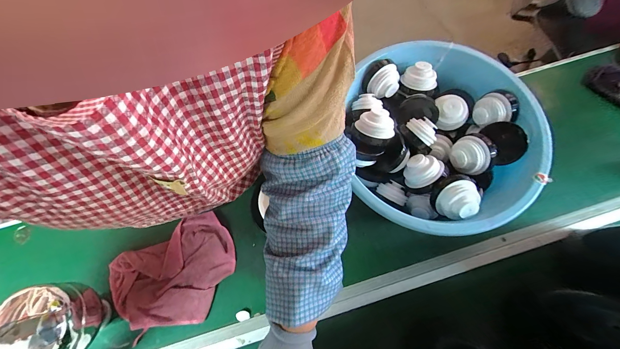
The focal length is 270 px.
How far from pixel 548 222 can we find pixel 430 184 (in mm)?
327

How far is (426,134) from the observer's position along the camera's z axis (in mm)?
483

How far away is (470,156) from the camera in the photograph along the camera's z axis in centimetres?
49.0

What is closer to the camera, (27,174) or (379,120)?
(27,174)

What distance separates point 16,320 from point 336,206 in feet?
1.675

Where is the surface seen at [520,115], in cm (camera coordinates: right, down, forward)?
(40.7, -11.4, 51.3)

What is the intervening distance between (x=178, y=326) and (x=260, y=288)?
16.7cm

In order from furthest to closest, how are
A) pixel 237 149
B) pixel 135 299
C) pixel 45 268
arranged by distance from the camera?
pixel 45 268 > pixel 135 299 > pixel 237 149

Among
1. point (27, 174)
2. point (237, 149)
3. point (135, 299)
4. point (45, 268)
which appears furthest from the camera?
point (45, 268)

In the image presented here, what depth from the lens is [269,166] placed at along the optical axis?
0.319m

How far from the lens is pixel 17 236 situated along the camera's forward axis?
573 millimetres

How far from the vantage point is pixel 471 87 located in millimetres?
582

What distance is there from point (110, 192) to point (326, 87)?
22.2 centimetres

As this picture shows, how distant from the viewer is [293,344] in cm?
32.3

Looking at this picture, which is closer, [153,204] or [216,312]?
[153,204]

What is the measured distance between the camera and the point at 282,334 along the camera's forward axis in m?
0.326

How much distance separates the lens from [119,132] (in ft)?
0.538

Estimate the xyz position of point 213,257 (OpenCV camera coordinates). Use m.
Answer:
(-0.189, 0.163, 0.521)

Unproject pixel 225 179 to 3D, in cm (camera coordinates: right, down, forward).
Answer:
(-9.2, 0.5, 29.2)

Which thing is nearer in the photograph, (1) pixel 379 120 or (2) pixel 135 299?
(1) pixel 379 120

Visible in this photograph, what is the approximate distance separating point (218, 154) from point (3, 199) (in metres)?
0.159

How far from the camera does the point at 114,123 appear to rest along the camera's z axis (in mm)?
158

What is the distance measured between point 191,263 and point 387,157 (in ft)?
1.419
